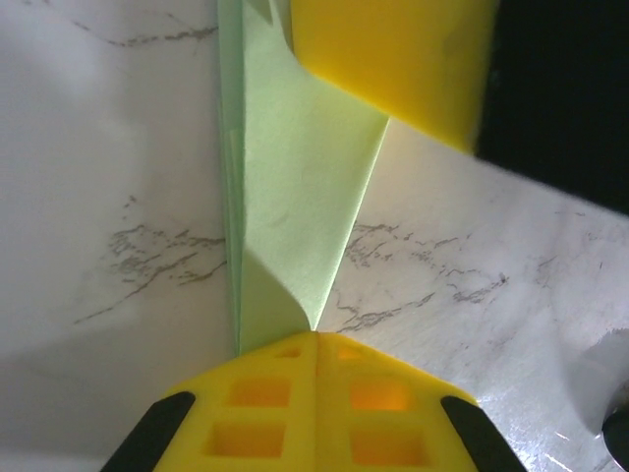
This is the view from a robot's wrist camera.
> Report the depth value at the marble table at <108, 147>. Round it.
In this image, the depth of the marble table at <108, 147> is roughly 6 cm.
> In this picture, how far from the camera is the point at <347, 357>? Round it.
The point at <347, 357> appears at a camera distance of 8 cm.
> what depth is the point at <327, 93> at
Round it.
The z-distance from the camera to the point at <327, 93> is 8 cm.
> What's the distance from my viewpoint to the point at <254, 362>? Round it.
The camera is separated from the point at <254, 362> by 7 cm.
